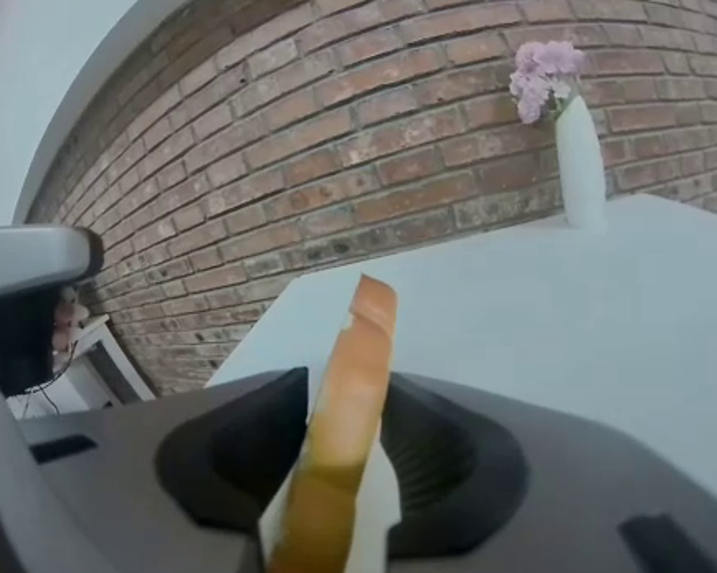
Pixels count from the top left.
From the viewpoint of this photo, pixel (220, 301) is 25 inches away.
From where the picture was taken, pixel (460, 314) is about 11 inches away.
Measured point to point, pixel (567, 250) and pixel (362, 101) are 16 inches apart.
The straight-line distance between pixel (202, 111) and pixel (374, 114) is 15 inches.
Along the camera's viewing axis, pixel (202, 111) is 16 inches out.
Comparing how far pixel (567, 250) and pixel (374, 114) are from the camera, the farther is pixel (374, 114).
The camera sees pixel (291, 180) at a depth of 18 inches.
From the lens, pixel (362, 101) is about 14 inches away.
